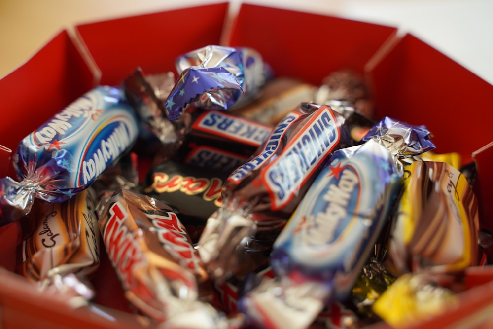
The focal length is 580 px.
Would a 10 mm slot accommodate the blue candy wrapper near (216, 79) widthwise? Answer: No
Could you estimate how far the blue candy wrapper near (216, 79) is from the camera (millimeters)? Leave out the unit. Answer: 173
